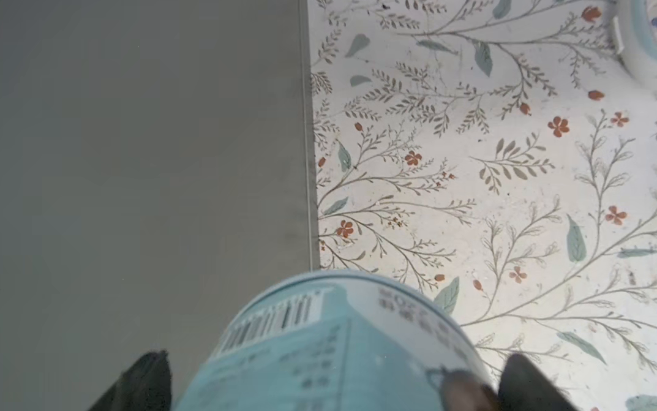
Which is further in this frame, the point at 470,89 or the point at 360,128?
the point at 360,128

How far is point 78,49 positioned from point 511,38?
1.178 feet

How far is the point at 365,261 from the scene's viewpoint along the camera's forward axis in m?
0.390

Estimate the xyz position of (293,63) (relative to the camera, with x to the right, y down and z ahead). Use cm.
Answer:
(-3.6, -13.5, 40.0)

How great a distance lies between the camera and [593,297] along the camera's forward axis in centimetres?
32.8

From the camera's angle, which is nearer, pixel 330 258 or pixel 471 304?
pixel 471 304

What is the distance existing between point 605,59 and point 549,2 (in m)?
0.072

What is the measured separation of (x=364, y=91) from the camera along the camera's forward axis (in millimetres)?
416

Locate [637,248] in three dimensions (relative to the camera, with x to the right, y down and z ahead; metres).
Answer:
(0.239, 0.029, 0.322)

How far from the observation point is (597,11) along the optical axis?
1.154ft

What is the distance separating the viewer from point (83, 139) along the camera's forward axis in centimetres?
16.6

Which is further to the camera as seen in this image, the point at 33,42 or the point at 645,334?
the point at 645,334

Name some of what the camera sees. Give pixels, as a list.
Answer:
- can (327, 408)

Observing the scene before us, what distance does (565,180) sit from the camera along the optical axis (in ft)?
1.130

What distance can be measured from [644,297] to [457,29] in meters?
0.264

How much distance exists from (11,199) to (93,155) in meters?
0.037

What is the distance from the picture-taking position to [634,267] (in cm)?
32.1

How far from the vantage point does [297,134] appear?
39.6cm
